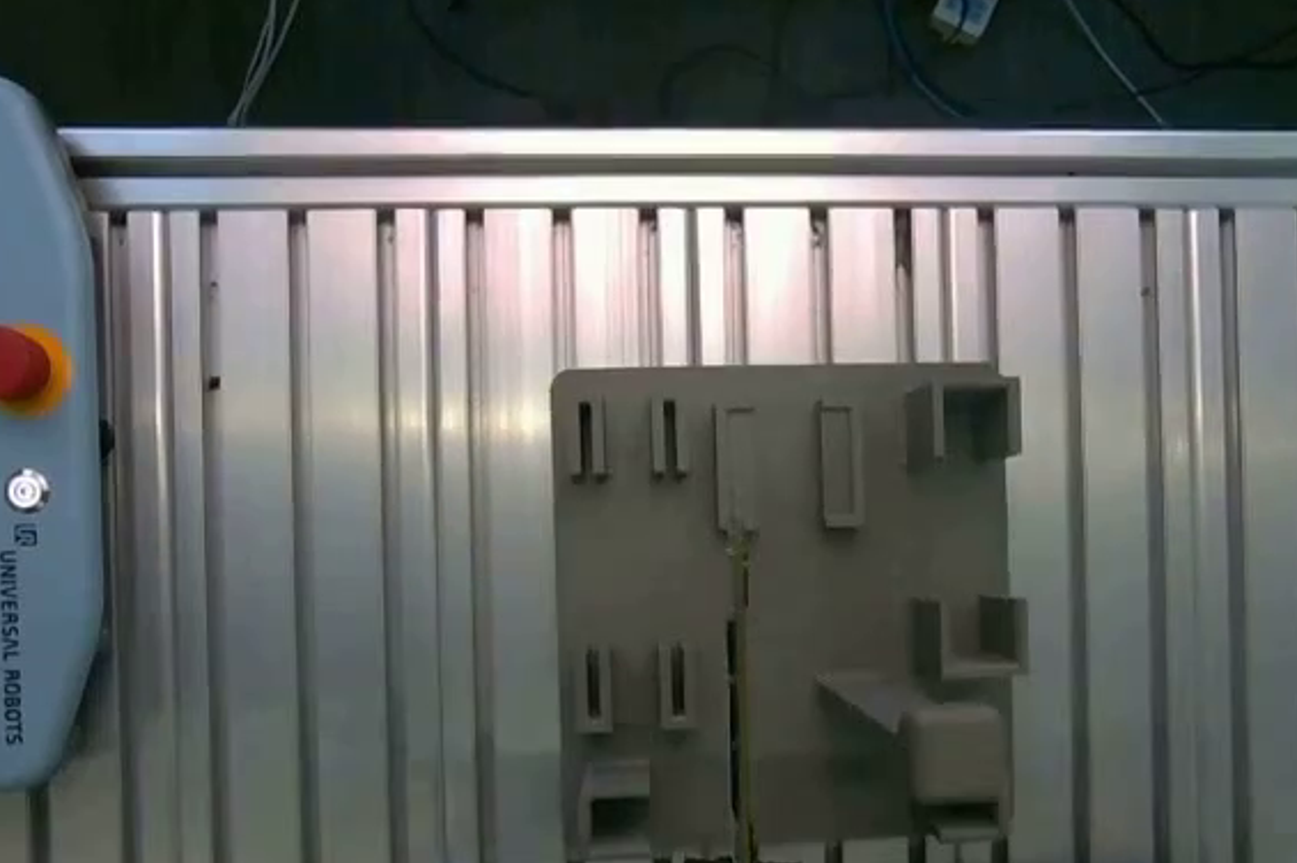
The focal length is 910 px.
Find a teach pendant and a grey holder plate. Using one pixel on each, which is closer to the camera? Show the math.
Teach pendant: pixel (10, 451), depth: about 36.8 cm
Grey holder plate: pixel (871, 609), depth: about 41.4 cm
Depths: 36.8 < 41.4
Closer to the camera: teach pendant
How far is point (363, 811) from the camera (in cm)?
40.9
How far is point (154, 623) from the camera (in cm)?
40.5
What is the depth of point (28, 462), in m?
0.369
